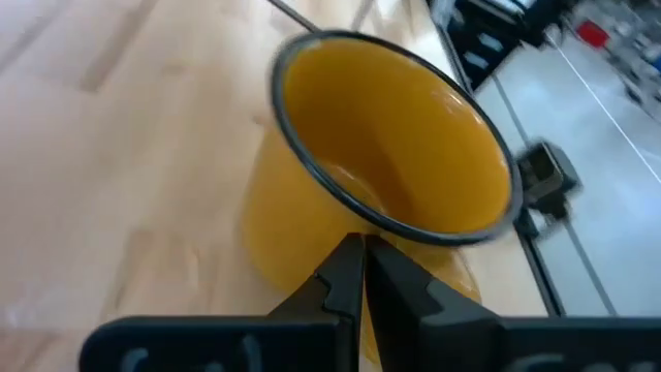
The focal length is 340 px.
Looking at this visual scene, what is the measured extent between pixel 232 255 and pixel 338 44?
13.3 cm

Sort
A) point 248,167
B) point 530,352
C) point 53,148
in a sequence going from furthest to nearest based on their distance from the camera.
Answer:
point 248,167 → point 53,148 → point 530,352

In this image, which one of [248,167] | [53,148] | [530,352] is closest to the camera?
[530,352]

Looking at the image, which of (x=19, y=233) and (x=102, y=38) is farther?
(x=102, y=38)

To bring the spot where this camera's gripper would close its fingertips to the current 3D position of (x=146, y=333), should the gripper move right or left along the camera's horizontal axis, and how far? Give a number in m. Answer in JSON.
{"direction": "left", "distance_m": 0.030}

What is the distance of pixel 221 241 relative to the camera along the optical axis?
0.205 meters

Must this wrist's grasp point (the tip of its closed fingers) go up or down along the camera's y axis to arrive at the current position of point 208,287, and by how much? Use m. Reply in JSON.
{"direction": "down", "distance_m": 0.036}

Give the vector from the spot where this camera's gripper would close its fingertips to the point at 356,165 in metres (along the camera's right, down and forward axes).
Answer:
(0.004, -0.033, 0.090)

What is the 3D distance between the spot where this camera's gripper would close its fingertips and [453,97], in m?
0.094

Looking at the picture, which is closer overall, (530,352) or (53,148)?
(530,352)

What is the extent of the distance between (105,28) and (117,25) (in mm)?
12

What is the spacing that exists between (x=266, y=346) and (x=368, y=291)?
6.0 cm

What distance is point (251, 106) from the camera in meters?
0.287

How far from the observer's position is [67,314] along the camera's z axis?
150 millimetres

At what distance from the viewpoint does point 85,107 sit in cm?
21.5

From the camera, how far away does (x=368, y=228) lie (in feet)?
0.345

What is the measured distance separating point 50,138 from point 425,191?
0.217 metres

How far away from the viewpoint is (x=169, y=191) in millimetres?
209

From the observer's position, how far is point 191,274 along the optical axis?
0.186m

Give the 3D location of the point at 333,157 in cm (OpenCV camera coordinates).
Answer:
(0.0, -1.9, 19.7)

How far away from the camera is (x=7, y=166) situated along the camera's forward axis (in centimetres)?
17.5

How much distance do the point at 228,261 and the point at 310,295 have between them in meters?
0.147

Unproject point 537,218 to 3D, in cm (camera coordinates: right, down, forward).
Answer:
(17.6, 2.5, 28.7)

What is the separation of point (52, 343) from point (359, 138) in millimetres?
171

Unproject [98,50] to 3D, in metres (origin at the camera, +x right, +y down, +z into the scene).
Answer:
(-0.175, -0.104, 0.248)

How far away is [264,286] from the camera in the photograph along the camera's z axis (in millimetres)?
200

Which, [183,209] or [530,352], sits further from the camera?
[183,209]
